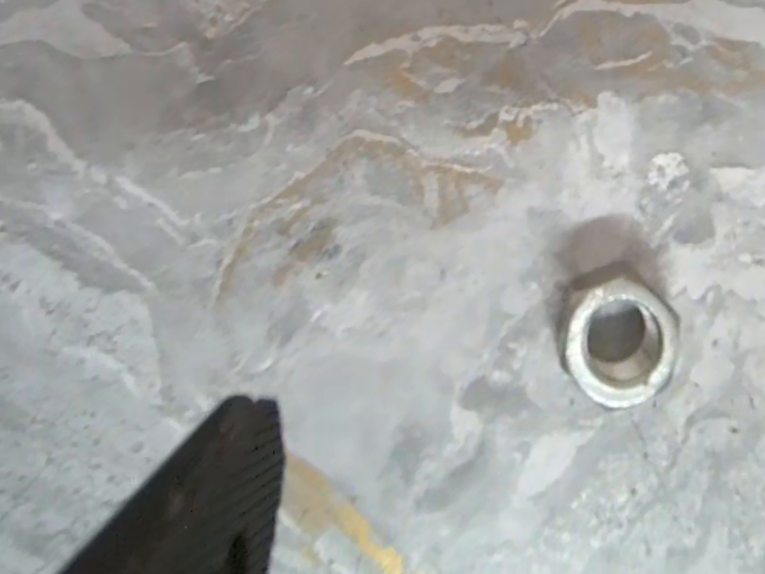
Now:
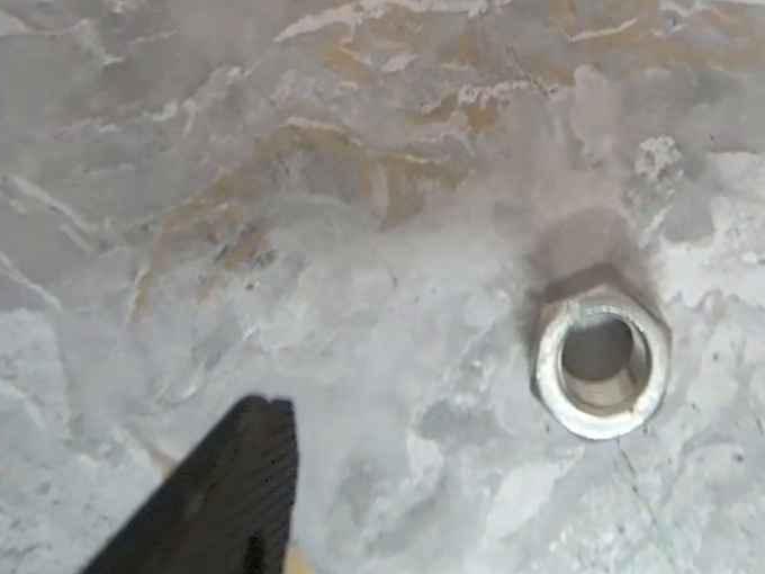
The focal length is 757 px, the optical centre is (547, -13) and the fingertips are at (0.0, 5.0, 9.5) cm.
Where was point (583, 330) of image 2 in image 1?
[604, 317]
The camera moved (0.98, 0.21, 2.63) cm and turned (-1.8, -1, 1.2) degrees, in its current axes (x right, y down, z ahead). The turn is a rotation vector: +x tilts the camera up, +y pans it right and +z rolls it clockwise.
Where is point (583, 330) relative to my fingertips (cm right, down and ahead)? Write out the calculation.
Same point in image 1: (604, 317)
Lens distortion: small
With the camera's turn undone = (604, 317) rotated by (1.8, 1, -1.2) degrees = (623, 288)
Disparity in y = 288 - 330 = -42 px
Pixels from centre = 288 - (-13) = 301 px
Depth = (focal length * move down - pixels from centre * move ahead) / disparity = (757 * 0.21 - 301 * 2.63) / (-42) = (158.97 - 791.63) / (-42) = -632.66 / (-42) = 15.1 cm
Right of the camera ≈ 0.7 cm
Down from the camera ≈ 6.4 cm
Offset = (right, down, depth) - fingertips = (0.7, 6.4, 15.1) - (0.0, 5.0, 9.5) = (0.7, 1.4, 5.6) cm
Between the fingers? no
